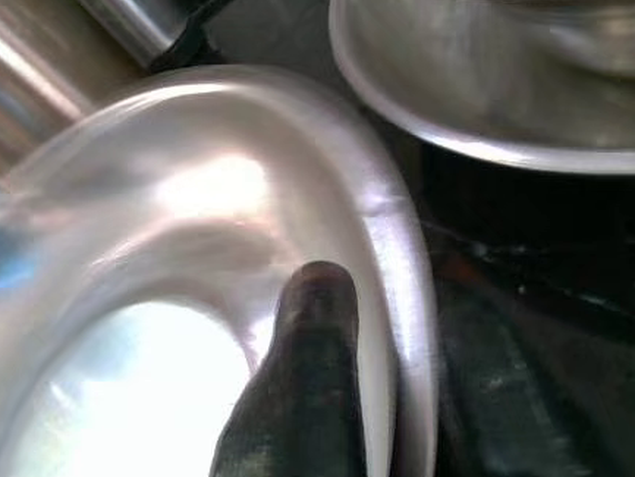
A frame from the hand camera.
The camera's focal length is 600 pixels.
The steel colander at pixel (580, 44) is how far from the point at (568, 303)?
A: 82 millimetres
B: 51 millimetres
B
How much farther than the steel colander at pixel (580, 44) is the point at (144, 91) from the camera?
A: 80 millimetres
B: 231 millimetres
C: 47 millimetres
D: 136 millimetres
C
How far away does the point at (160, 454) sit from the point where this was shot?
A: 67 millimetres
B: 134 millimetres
B
